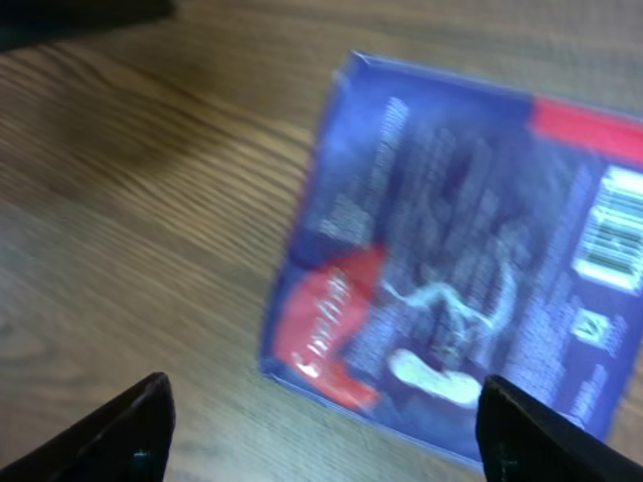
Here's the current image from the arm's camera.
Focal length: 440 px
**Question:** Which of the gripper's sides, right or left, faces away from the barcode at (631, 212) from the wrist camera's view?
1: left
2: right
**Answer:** 1: left

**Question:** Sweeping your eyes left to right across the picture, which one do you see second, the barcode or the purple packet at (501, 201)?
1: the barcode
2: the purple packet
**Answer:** 1: the barcode

